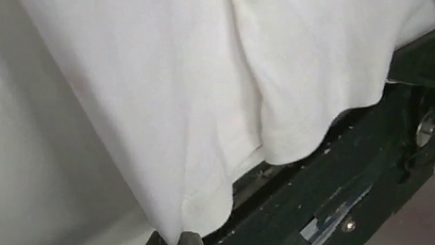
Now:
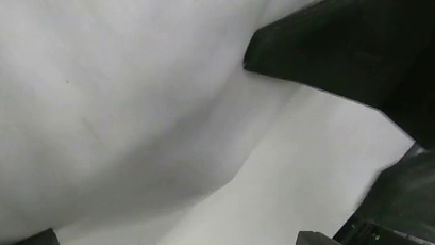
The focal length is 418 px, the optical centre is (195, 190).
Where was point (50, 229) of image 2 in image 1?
moved
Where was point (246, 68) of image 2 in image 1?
moved
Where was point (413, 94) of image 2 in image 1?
out of view
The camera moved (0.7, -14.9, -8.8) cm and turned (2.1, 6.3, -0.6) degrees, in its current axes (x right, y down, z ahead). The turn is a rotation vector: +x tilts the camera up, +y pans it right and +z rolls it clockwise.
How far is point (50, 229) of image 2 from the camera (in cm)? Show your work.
Match in image 1: it moved, so can't triangulate
Estimated depth ≈ 14.3 cm
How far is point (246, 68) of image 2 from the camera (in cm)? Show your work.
Match in image 1: it moved, so can't triangulate
Estimated depth ≈ 17.0 cm
